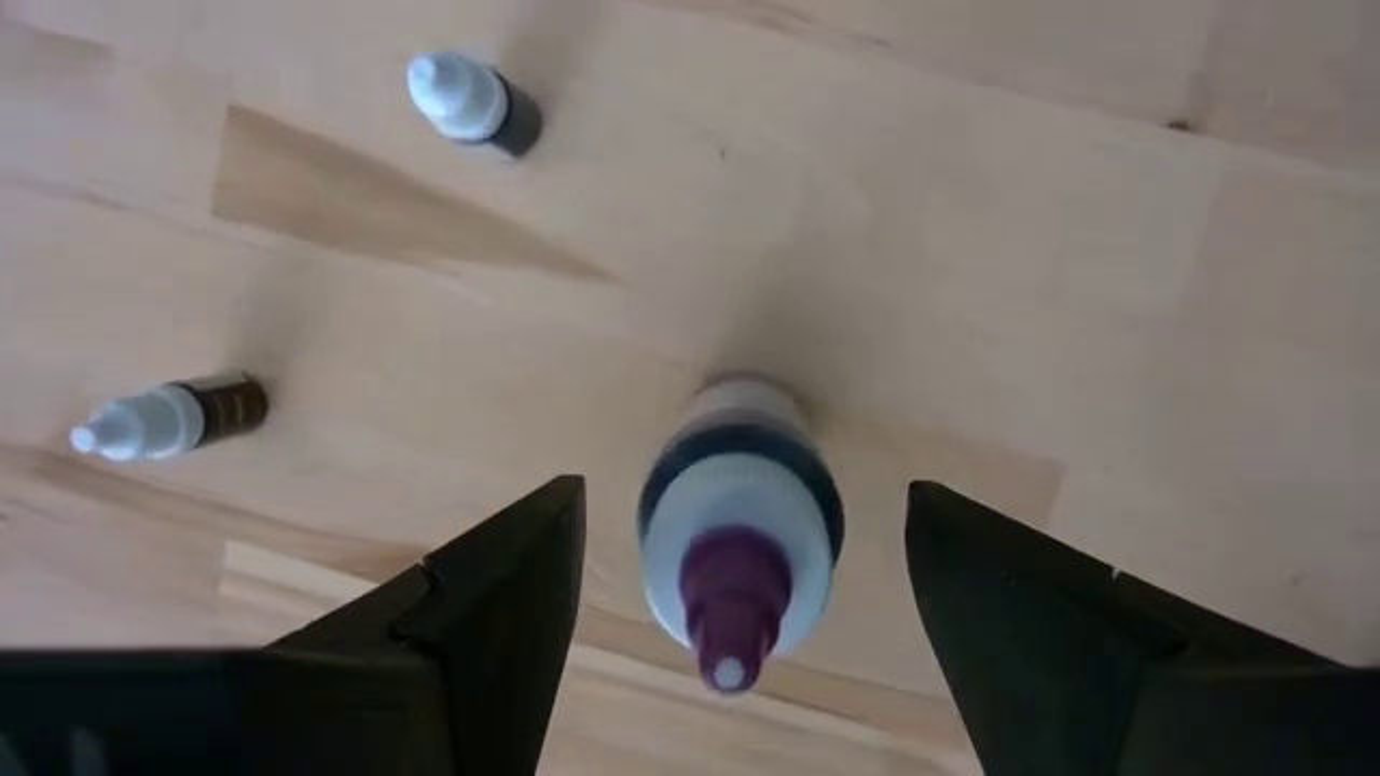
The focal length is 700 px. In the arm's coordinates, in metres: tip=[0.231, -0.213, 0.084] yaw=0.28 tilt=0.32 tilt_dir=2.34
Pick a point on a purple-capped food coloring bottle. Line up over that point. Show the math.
Purple-capped food coloring bottle: at (738, 542)
Where the gripper would land: (760, 516)
Error right in the image ≈ -0.002 m
Error up in the image ≈ 0.001 m
Image right, in the arm's axes = (cos(yaw), sin(yaw)) = (cos(0.28), sin(0.28)) = (0.961, 0.276)
Image up, in the arm's axes = (-sin(yaw), cos(yaw)) = (-0.276, 0.961)
Move = error right × image right + error up × image up = -0.002 × (0.961, 0.276) + 0.001 × (-0.276, 0.961) = (-0.002, 0.000) m
New position = tip + move = (0.231, -0.213) + (-0.002, 0.000) = (0.229, -0.213) m
Length of the move = √((-0.002)² + 0.000²) = 0.002 m
Already lined up (within 0.02 m)? 0.002 < 0.02, so yes
